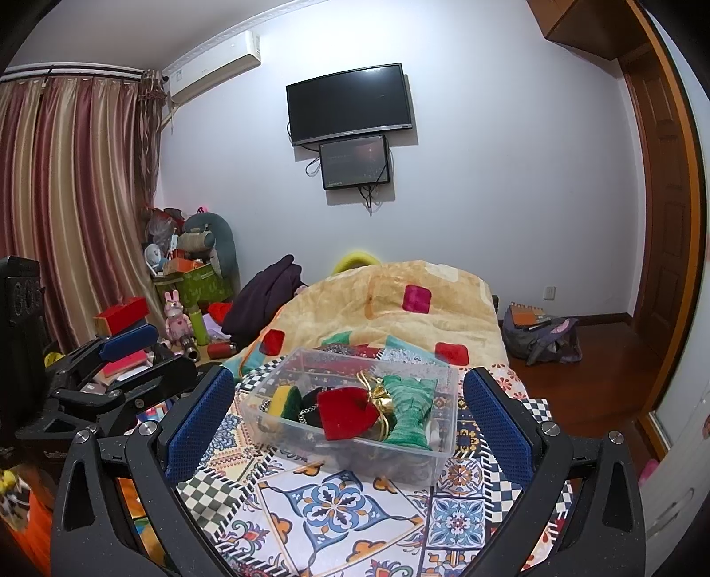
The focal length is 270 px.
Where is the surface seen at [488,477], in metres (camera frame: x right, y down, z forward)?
(0.175, 0.225, 0.248)

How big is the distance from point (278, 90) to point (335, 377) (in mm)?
1839

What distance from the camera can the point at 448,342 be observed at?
0.677m

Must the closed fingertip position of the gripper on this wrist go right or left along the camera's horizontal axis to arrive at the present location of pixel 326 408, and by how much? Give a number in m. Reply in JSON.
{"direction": "left", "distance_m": 0.024}

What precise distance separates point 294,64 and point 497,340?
1.946m

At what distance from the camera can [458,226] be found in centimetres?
148.4

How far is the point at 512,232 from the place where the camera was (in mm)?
1402

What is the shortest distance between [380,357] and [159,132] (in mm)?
2565

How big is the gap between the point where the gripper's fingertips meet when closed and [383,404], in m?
0.176

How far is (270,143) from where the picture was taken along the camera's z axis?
1.570m

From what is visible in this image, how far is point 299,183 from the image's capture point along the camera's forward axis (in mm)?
1624

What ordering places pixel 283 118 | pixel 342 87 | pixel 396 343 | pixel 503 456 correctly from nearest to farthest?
pixel 503 456, pixel 396 343, pixel 342 87, pixel 283 118

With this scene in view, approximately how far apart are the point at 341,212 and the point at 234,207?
0.806 meters

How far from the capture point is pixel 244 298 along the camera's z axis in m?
1.033

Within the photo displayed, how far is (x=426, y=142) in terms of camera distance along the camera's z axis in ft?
4.449

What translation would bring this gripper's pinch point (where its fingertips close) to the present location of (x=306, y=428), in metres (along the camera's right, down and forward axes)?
(-0.045, 0.110, 0.146)

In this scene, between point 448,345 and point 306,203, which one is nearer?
point 448,345

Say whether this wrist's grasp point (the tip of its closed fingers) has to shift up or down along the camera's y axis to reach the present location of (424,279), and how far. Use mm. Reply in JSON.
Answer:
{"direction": "up", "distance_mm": 83}

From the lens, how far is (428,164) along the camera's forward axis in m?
1.402

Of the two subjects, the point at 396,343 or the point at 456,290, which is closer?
the point at 396,343

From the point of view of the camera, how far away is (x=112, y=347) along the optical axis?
0.152m

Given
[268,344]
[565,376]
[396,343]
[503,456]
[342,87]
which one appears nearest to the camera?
[503,456]

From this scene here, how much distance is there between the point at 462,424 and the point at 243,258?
73.89 inches

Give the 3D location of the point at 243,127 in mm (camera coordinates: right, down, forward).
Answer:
(-723, -1172, 1565)

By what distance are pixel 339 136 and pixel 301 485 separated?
1607 mm

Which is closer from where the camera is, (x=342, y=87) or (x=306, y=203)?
(x=342, y=87)

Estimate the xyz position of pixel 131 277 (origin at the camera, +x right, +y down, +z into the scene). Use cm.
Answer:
(-153.4, -12.0, 150.9)
